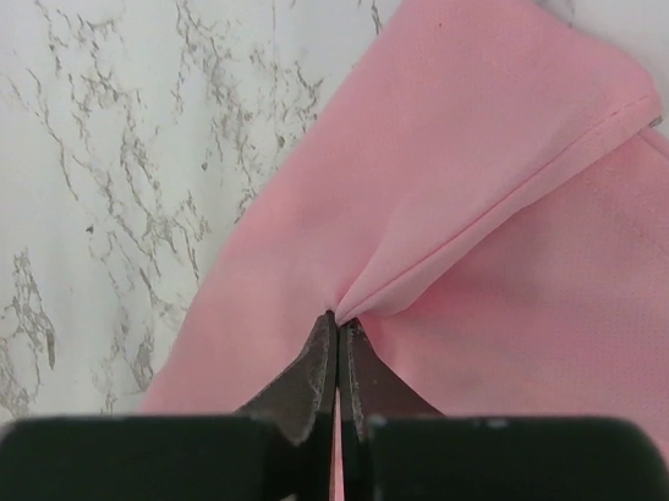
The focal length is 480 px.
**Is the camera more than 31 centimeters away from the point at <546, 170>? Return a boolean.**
False

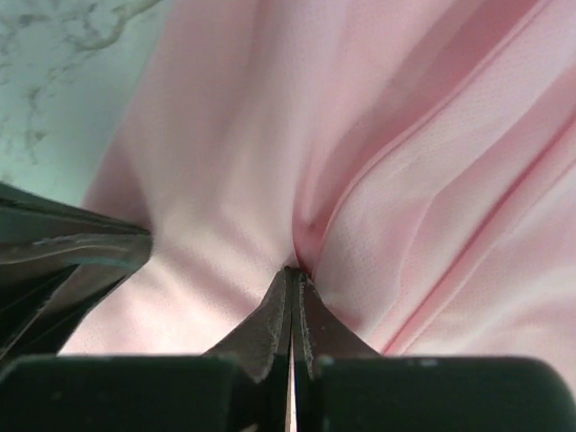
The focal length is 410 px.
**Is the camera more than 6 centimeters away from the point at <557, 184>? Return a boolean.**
True

